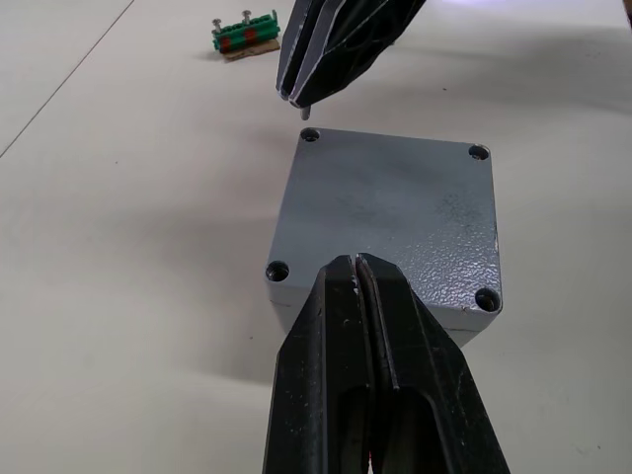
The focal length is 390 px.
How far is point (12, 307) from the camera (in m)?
0.185
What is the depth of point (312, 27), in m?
0.125
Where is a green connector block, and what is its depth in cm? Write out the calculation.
Location: (235, 37)
Opposite edges: (215, 44), (276, 23)
Apparent span = √((276 − 215)² + (44 − 23)²) = 65 px
Actual span ≈ 4.7 cm
Depth = focal length × actual span ÷ apparent span = 390 × 4.7 ÷ 65 = 28.2 cm
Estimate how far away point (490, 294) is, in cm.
11.7
